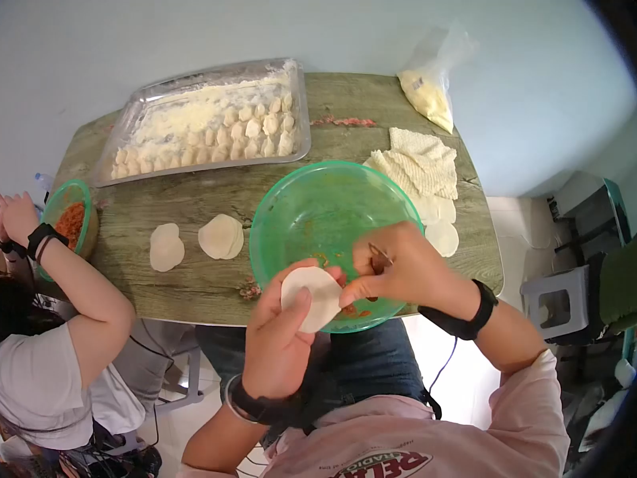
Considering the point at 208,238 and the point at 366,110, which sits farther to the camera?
the point at 366,110

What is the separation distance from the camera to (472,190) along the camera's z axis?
1.459ft

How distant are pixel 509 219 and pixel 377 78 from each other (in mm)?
1357

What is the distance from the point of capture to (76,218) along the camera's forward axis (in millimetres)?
341

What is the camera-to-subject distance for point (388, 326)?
52.6cm

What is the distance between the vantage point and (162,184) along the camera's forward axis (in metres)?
0.41

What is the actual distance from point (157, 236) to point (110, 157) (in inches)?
10.68

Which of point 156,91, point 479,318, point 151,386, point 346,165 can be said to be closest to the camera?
point 479,318

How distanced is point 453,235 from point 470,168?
0.18 meters

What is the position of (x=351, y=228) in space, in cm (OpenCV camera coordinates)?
(5.5, -1.8, 40.3)

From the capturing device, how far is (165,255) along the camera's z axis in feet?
1.19

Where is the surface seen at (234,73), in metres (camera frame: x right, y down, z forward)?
(-0.203, -0.423, 0.492)

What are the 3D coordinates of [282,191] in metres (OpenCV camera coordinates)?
(-0.049, -0.066, 0.333)

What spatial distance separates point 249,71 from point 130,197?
0.42m

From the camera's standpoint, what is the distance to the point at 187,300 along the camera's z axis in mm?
343

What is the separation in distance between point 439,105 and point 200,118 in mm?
570

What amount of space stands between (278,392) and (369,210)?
12.00 inches

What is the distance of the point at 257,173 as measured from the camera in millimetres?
424

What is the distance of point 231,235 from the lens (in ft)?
1.24

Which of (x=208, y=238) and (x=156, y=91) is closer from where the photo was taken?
(x=208, y=238)

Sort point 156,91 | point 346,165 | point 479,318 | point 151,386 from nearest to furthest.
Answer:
1. point 479,318
2. point 346,165
3. point 151,386
4. point 156,91

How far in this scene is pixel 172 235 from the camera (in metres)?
0.38

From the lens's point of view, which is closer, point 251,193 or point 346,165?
point 346,165
